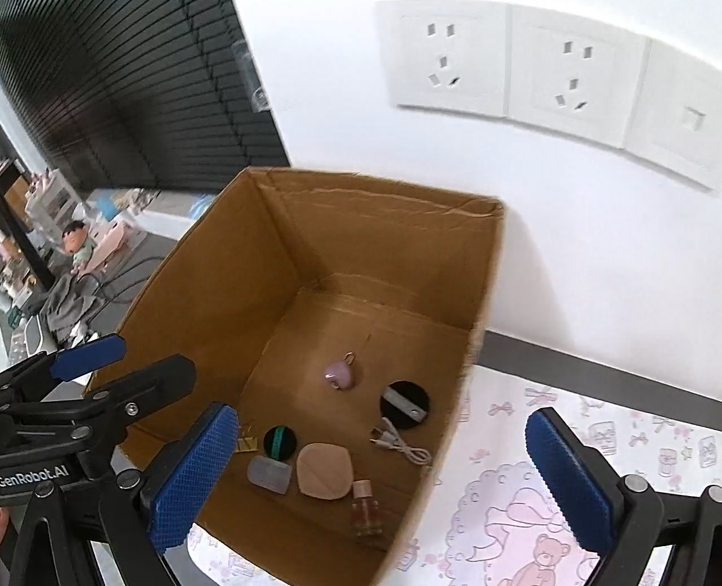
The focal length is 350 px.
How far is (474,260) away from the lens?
1.059ft

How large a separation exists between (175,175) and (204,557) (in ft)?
2.021

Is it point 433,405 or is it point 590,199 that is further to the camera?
point 433,405

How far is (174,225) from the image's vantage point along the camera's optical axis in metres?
0.623

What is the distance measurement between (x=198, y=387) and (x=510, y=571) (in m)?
0.405

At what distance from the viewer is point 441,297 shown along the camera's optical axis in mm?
401

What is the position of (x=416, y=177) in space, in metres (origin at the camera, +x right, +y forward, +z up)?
(0.048, 0.291, 0.102)

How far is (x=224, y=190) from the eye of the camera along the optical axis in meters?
0.338

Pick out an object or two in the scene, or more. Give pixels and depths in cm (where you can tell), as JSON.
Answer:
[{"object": "white cable", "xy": [400, 445]}, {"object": "pink heart charm", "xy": [339, 373], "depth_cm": 40.1}, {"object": "patterned white mat", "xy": [535, 566], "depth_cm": 24.9}, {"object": "open cardboard box", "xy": [210, 295], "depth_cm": 35.4}, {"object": "small bottle", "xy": [365, 508], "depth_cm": 31.1}]

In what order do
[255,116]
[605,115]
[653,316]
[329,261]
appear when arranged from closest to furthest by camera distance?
[605,115], [653,316], [255,116], [329,261]

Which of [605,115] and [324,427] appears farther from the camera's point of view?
[324,427]

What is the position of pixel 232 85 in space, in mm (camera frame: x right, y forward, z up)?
(-153, 336, 245)

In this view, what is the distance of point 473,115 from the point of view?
0.715 ft

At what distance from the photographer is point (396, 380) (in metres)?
0.400

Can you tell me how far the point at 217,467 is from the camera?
0.092m

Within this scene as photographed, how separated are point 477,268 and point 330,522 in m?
0.310

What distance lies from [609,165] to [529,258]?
12.8 centimetres

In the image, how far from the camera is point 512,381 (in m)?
0.383
